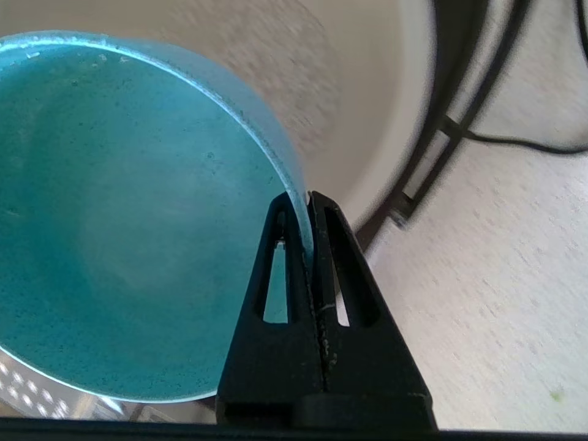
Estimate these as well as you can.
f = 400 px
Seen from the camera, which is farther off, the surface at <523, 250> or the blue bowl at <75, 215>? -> Looks like the surface at <523, 250>.
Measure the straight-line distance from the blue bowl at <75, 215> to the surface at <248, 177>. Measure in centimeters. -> I'd say 6.9 centimeters.
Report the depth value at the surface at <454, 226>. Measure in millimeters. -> 376 millimeters or so.
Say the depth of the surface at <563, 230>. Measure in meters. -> 0.372 meters from the camera.
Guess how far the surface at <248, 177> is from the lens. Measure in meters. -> It's 0.149 meters away.
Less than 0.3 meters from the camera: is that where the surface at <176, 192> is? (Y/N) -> Y
